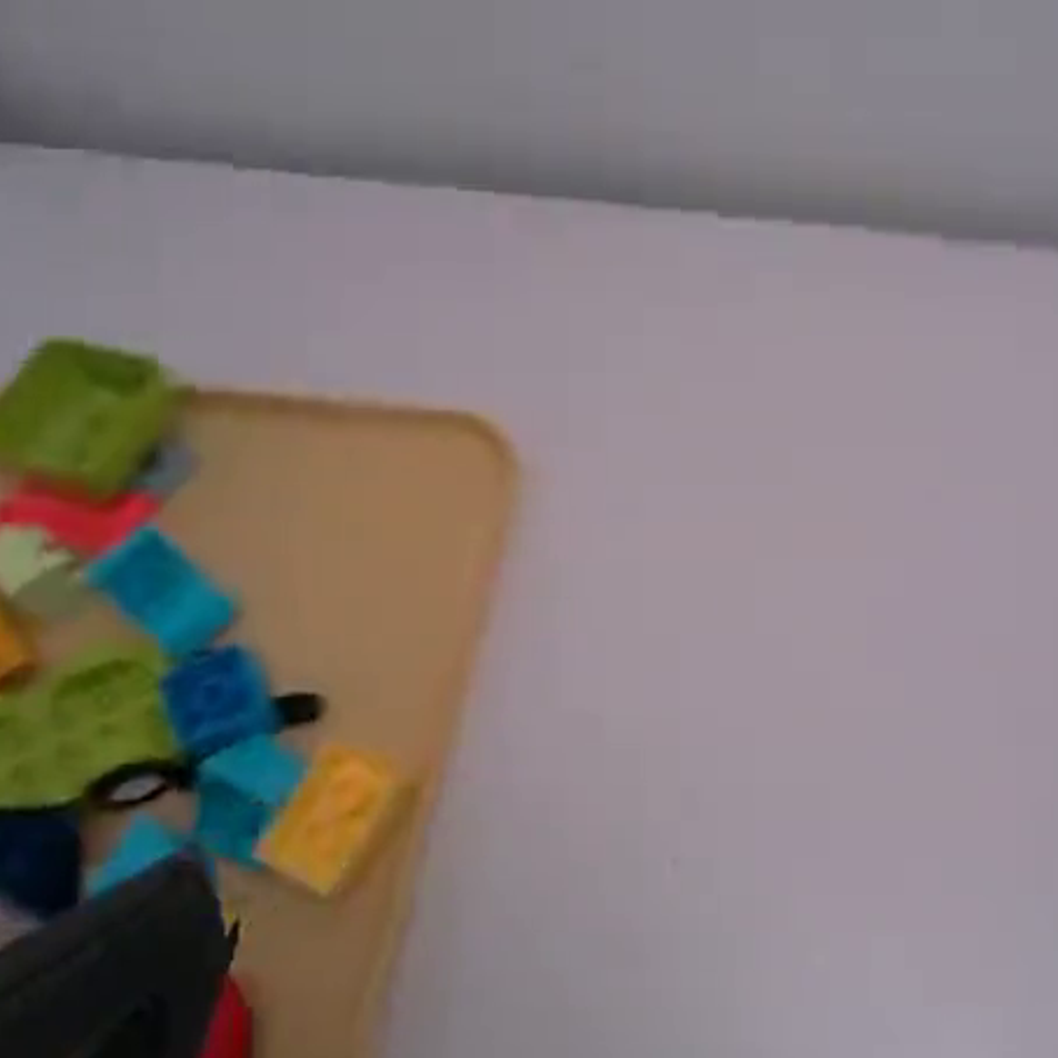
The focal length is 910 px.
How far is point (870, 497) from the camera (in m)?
0.409
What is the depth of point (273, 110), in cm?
52.4
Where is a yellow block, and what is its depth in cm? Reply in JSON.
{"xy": [332, 823], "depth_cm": 31.8}
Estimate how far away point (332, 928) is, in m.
0.322
